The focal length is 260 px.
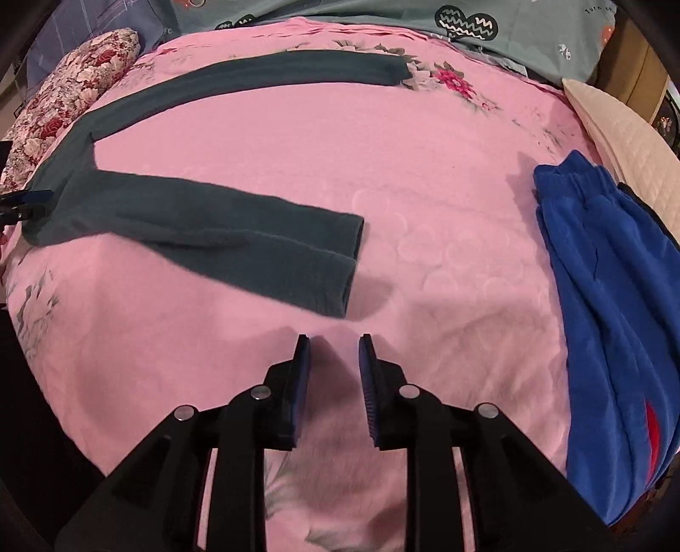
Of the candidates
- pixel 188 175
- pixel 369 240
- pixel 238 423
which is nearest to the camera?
pixel 238 423

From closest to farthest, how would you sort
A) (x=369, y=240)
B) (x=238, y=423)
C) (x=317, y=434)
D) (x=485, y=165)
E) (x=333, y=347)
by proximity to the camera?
1. (x=238, y=423)
2. (x=317, y=434)
3. (x=333, y=347)
4. (x=369, y=240)
5. (x=485, y=165)

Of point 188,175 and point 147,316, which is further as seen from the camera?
point 188,175

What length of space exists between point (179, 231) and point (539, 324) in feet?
0.857

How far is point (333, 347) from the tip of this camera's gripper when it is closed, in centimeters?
0.3

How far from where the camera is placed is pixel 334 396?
0.119 metres

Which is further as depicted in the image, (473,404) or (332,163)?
(332,163)

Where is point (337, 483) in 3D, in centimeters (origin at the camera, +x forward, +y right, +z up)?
(9.7, 0.0, -10.0)

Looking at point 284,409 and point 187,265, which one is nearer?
point 284,409

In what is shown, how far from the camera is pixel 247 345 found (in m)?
0.128

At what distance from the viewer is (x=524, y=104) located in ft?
1.025

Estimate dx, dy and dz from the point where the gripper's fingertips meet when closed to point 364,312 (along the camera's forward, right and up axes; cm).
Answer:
(1.2, 1.4, 1.7)

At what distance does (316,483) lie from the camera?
0.097m

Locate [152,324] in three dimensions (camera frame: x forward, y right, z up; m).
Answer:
(0.129, -0.112, -0.029)

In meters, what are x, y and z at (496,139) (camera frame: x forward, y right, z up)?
(0.248, 0.200, 0.172)

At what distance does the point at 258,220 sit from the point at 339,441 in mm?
140

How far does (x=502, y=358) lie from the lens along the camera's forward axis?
5.17 inches

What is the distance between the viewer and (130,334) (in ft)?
0.408

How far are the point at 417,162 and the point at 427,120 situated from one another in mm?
83

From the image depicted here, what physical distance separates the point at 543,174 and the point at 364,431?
0.948 ft

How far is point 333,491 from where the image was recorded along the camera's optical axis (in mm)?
95

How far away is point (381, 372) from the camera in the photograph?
3.54 inches

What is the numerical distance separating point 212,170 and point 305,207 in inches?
3.78

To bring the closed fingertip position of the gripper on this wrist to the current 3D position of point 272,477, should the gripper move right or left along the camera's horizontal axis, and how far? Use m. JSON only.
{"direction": "left", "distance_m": 0.032}

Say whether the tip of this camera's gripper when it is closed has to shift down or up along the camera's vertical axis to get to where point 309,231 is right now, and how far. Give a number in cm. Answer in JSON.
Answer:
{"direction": "up", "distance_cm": 6.5}

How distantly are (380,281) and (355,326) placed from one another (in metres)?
0.032

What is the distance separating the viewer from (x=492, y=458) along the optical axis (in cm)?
4.5
